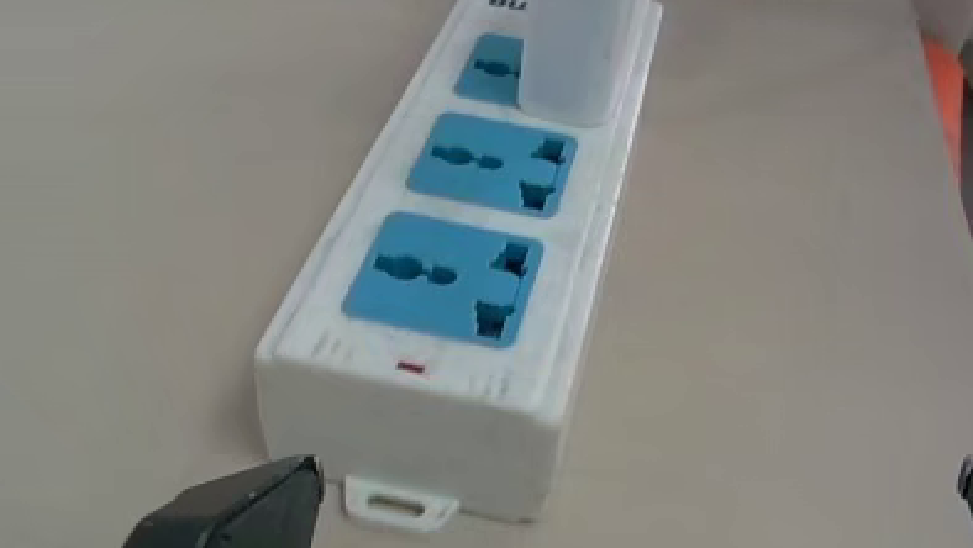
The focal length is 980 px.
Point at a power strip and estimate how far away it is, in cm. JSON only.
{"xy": [425, 341], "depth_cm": 18.0}
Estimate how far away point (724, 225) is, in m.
0.26
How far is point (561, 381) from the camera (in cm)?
17.9
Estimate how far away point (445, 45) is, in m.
0.25
